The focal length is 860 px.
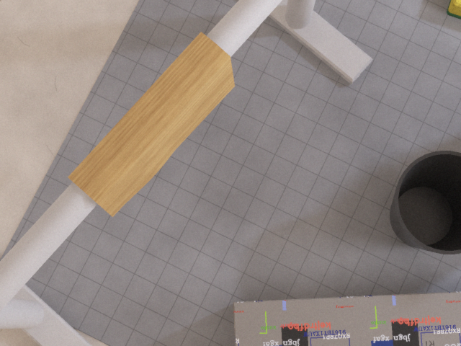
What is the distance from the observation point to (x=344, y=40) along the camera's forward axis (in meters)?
0.814

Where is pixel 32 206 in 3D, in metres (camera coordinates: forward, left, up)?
(0.800, 0.184, -0.031)

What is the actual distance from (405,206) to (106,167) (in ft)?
1.016

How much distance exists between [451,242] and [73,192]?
33.7 centimetres

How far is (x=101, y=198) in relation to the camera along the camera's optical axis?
0.613 meters

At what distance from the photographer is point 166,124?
0.622 m

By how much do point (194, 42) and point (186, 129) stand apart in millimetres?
73

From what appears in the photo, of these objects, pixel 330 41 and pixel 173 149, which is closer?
pixel 173 149

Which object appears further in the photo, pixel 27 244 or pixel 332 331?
pixel 332 331

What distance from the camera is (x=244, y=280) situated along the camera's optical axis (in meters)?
0.788

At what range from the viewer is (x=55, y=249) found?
617mm

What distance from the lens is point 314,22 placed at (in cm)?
81.7

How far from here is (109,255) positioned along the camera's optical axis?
792 mm

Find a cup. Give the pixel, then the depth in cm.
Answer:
(429, 203), 79.6 cm

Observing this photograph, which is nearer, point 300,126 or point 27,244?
point 27,244

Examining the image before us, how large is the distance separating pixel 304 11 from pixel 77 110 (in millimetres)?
231

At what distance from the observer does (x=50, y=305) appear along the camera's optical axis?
0.785 m

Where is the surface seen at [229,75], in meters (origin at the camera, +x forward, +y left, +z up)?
(0.663, 0.001, 0.075)
